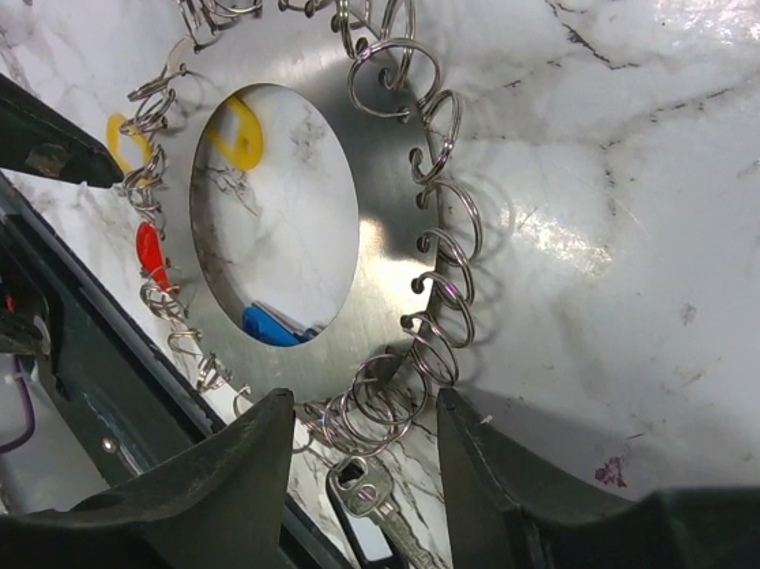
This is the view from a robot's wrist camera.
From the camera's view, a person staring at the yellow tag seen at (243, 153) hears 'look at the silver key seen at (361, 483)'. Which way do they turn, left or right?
Right
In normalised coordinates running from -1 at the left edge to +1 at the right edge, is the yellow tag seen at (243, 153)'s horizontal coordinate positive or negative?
Negative
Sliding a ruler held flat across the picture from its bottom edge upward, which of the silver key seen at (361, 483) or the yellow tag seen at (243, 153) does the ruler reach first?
The silver key
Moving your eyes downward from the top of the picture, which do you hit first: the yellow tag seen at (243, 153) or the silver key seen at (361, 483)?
The yellow tag
